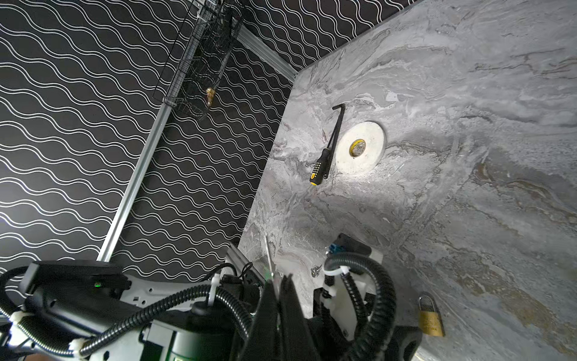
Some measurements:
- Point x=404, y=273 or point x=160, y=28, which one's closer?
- Point x=404, y=273.
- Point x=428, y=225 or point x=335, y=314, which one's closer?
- Point x=335, y=314.
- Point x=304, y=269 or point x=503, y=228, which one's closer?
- Point x=503, y=228.
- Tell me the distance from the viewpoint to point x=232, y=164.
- About 80.3 cm.
